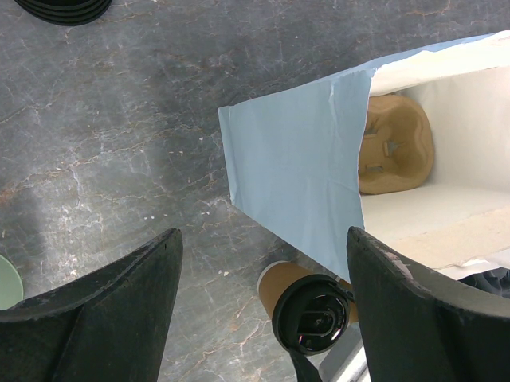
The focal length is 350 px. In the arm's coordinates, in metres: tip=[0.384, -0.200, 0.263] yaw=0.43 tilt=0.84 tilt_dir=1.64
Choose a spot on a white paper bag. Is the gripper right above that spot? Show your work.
White paper bag: at (502, 87)
Spot straight below the gripper: (181, 185)
Error right in the image: about 0.250 m
Error up in the image: about 0.092 m
Image right, in the arm's axes = (cos(yaw), sin(yaw)) = (cos(0.43), sin(0.43)) = (0.909, 0.417)
Image up, in the arm's axes = (-sin(yaw), cos(yaw)) = (-0.417, 0.909)
Move = error right * image right + error up * image up = 0.250 * (0.909, 0.417) + 0.092 * (-0.417, 0.909) = (0.189, 0.188) m
Target = tip + move = (0.384, -0.200) + (0.189, 0.188) = (0.573, -0.012) m
Distance to move = sqrt(0.189^2 + 0.188^2) = 0.267 m
Lined up (within 0.02 m)? 0.267 >= 0.02, so no
